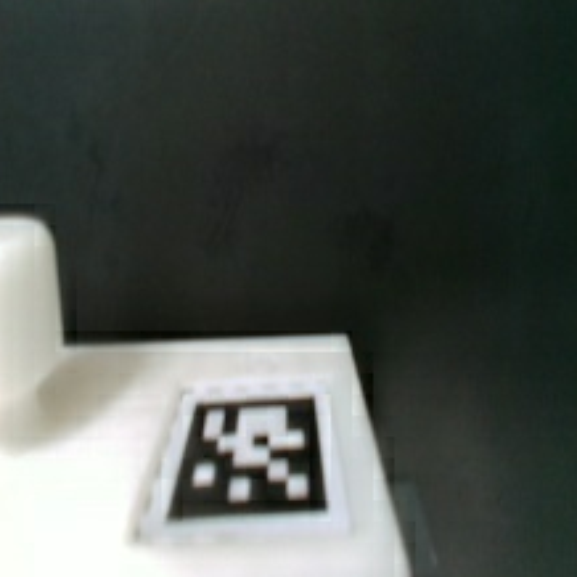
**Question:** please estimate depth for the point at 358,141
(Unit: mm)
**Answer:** I'd say 90mm.

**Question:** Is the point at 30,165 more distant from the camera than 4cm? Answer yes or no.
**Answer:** Yes.

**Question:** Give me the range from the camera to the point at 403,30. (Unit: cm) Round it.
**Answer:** Looks like 9cm.

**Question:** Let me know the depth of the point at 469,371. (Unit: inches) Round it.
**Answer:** I'd estimate 4in.

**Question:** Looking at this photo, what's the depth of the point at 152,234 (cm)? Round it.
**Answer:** Somewhere near 9cm.

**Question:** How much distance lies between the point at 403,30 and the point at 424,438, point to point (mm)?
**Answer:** Approximately 52mm.

